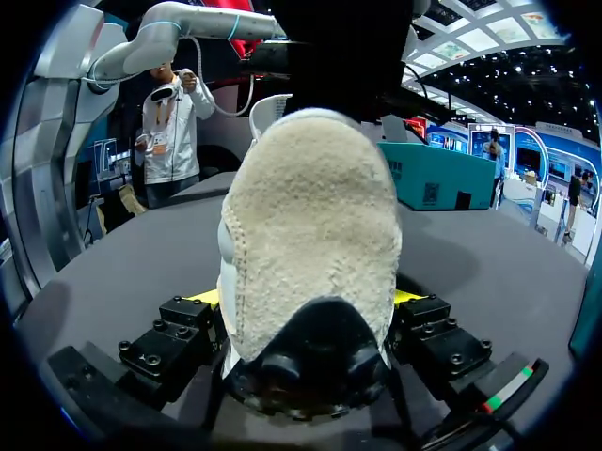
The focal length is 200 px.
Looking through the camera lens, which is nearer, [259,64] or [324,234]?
[324,234]

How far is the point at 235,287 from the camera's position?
62 millimetres

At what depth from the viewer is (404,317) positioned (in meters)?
0.071

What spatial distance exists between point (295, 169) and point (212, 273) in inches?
6.61

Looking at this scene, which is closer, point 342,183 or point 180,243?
point 342,183

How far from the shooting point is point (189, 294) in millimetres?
148

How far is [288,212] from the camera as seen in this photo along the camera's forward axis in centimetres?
6.2

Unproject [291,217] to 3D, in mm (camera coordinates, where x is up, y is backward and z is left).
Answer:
(0, -62, 4)

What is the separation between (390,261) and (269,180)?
0.163 feet

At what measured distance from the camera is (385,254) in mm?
64

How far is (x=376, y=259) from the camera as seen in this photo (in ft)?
0.206

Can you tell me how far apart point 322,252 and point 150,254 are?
0.843 feet

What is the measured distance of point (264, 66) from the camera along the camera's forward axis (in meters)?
0.099

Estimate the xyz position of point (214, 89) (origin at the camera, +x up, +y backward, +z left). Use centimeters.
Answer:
(174.2, -213.7, 124.1)

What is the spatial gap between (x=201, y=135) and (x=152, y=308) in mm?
2745

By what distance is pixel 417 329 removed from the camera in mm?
61

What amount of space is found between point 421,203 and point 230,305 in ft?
1.359

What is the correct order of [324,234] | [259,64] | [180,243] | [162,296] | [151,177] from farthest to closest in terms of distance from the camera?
[151,177] > [180,243] > [162,296] > [259,64] > [324,234]

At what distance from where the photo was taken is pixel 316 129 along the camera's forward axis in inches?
2.50

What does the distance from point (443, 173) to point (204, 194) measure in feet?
1.951

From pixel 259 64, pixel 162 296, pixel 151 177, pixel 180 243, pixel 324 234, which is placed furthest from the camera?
pixel 151 177

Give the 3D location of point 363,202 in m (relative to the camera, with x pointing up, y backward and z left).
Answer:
(0.005, -0.064, -0.019)
